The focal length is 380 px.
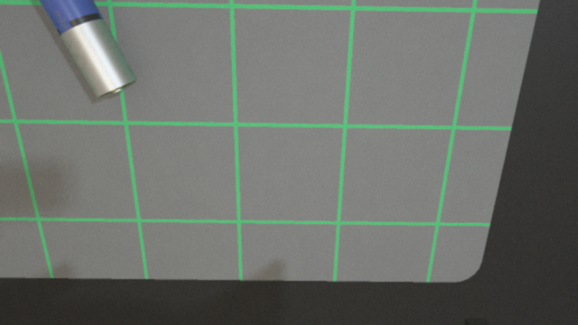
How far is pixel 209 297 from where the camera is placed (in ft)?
0.804

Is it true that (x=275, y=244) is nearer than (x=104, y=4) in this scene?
No

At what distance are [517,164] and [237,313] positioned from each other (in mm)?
195

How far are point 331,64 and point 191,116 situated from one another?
3.14 inches

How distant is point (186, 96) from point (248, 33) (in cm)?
4.6

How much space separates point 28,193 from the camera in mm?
219

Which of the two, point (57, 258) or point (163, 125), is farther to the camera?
point (57, 258)

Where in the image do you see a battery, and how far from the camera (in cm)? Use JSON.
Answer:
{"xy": [90, 44], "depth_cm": 17.2}

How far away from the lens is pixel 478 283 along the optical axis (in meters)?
0.242

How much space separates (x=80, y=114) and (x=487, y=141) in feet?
0.732

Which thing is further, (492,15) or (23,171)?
(23,171)

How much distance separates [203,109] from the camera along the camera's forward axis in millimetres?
203

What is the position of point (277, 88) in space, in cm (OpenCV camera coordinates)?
(-0.6, -3.9, 19.9)

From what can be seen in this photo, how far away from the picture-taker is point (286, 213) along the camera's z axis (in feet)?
0.735

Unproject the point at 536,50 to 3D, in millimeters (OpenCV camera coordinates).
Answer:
(127, -58, 194)

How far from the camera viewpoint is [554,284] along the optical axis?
243 mm

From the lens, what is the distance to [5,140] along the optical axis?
20.8 cm

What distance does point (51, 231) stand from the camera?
0.228 meters
